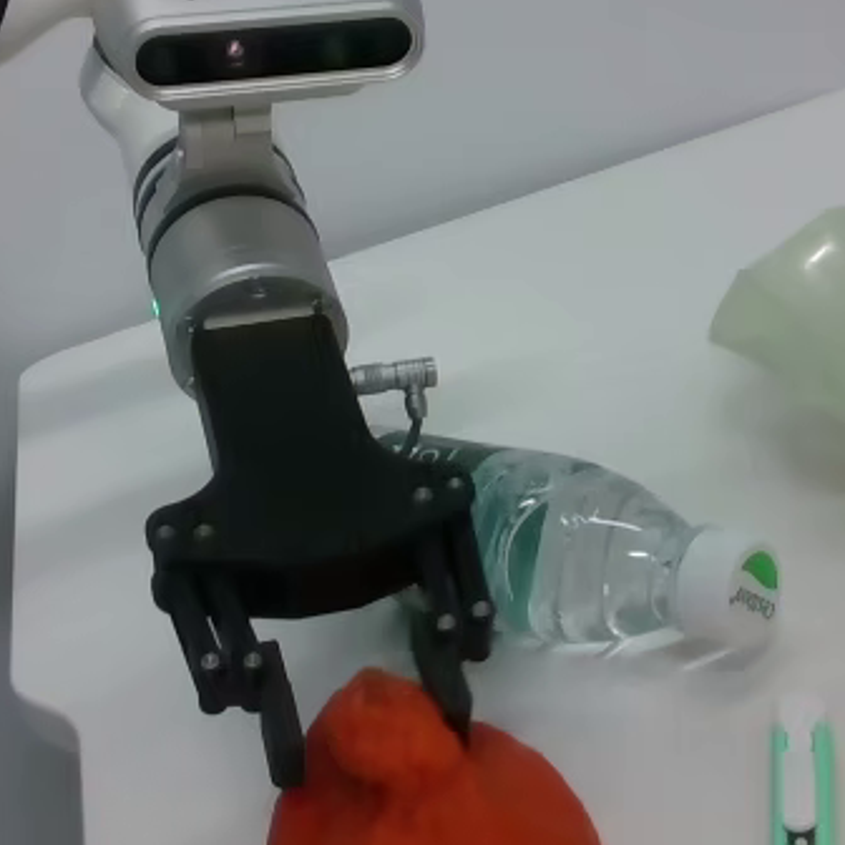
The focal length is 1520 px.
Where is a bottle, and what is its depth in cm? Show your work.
Position in the image: (592, 559)
Edge pixels: (577, 642), (604, 468)
Apparent size = √((604 - 577)² + (642 - 468)²) = 176 px
Real size ≈ 5.5 cm
Depth = focal length × real size / apparent size = 1520 × 5.5 / 176 = 47.5 cm
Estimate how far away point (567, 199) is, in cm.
95.3
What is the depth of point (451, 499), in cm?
40.3
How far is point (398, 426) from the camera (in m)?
0.69
